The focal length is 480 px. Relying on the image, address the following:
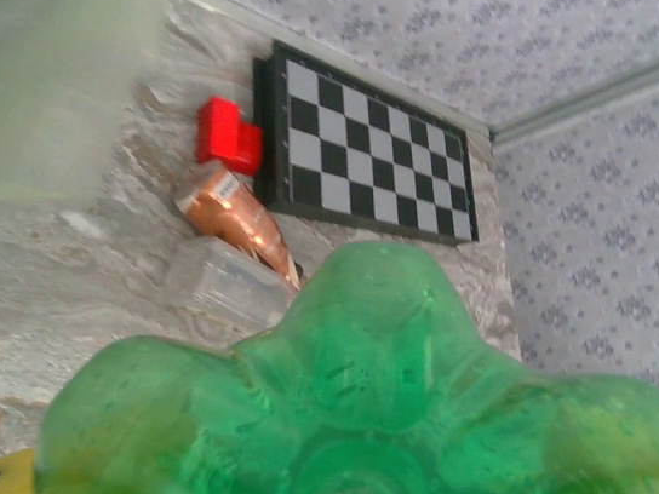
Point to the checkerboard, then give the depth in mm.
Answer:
(368, 145), 573 mm

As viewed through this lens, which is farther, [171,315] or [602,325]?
[602,325]

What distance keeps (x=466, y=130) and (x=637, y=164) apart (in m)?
0.281

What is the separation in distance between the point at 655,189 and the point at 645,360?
269 millimetres

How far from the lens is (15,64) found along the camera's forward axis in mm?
114

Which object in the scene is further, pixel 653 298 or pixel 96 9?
pixel 653 298

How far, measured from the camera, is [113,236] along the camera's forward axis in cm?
39.8

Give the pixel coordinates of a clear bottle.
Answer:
(222,287)

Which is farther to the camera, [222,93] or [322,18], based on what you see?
[322,18]

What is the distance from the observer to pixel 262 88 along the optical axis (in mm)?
516

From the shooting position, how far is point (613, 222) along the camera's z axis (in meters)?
0.766

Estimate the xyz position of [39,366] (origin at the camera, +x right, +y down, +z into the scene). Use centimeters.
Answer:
(-20.8, 8.5, 34.7)

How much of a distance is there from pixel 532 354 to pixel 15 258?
802 mm

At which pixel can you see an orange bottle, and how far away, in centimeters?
(236, 213), 40.9 centimeters

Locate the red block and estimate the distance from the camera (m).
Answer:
(229,136), 0.459 m

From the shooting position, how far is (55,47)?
0.407 ft

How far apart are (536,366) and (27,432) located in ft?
2.554

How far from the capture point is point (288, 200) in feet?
1.561

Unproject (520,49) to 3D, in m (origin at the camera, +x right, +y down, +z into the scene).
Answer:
(0.278, -0.289, 0.676)

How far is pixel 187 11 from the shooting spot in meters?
0.491

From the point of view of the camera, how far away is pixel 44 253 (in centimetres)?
36.3
